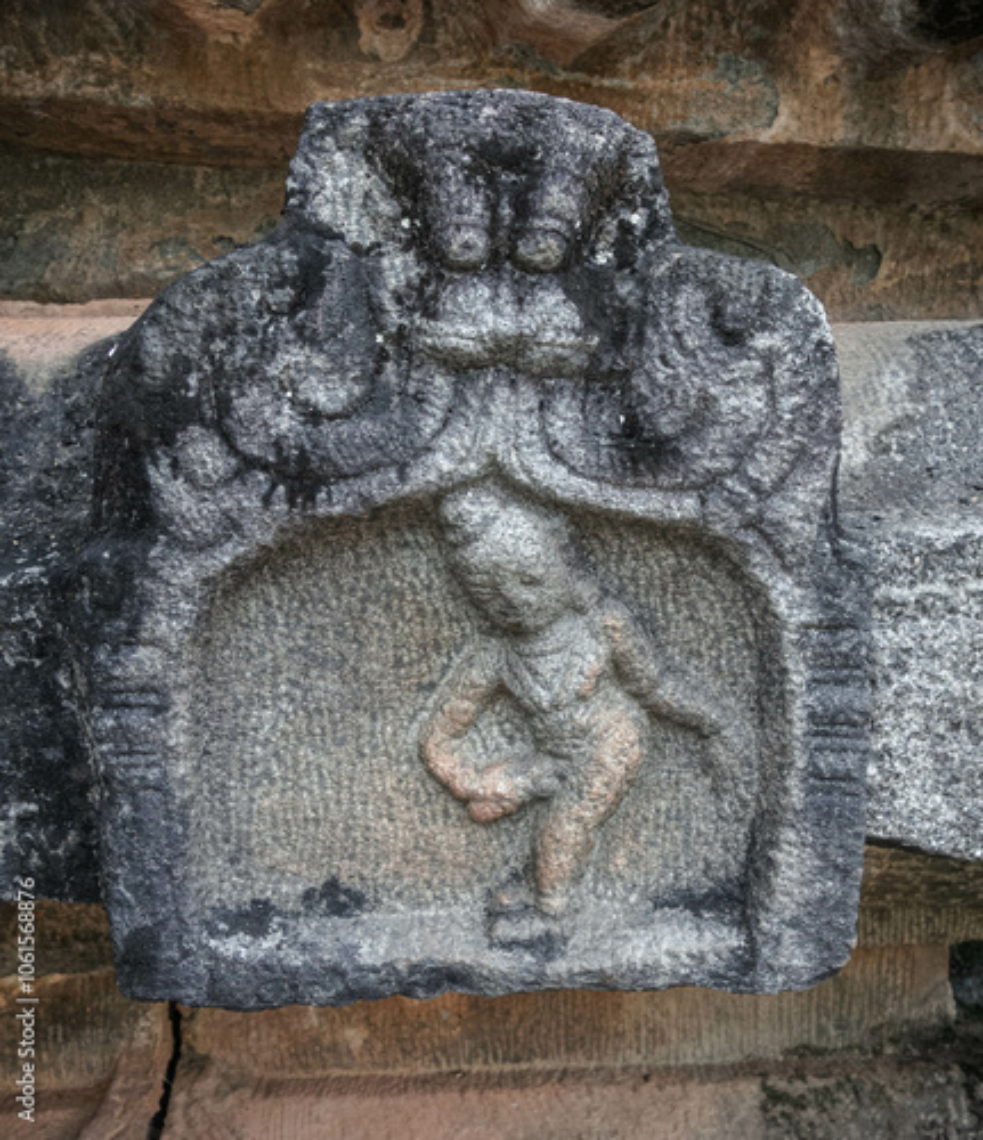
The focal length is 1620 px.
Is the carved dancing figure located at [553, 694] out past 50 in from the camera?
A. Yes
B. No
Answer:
B. No
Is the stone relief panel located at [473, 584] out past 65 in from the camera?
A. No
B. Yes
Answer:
A. No
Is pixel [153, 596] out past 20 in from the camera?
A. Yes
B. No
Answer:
A. Yes
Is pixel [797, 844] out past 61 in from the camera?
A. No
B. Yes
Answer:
A. No
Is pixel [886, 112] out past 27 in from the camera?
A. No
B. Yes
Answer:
B. Yes
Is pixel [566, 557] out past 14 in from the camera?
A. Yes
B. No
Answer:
A. Yes
